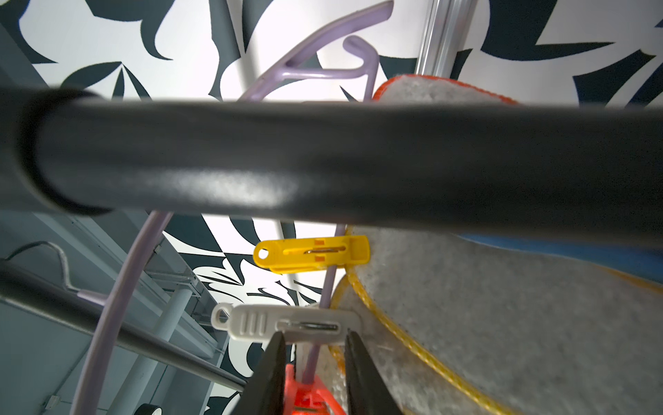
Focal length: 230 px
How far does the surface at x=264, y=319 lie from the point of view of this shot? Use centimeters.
around 9.6 centimeters
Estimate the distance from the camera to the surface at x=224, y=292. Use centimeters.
around 74.6 centimeters
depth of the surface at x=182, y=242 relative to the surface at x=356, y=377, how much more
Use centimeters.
around 50.3 centimeters
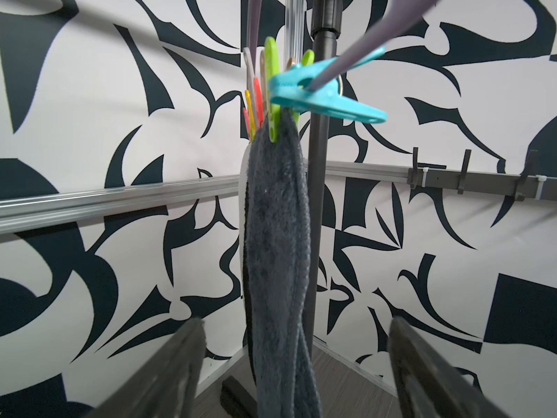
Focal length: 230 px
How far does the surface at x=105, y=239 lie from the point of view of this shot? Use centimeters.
around 36.8 centimeters
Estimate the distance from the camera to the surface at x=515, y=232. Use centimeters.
around 38.1 centimeters
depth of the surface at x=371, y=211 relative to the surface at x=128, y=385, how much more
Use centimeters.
around 46.8 centimeters
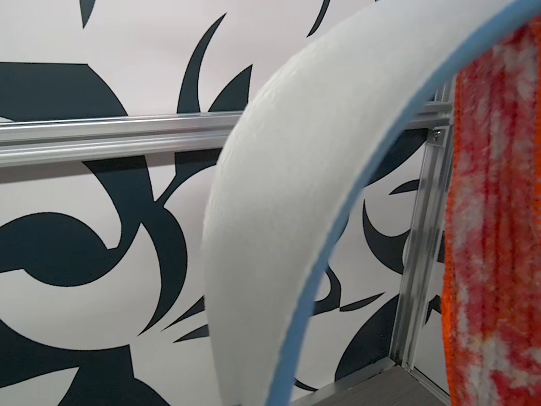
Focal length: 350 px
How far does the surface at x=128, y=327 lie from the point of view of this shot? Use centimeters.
around 38.3 centimeters
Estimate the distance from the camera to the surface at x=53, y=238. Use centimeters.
around 32.1 centimeters
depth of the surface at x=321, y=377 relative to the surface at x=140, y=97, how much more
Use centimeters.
around 25.0 centimeters
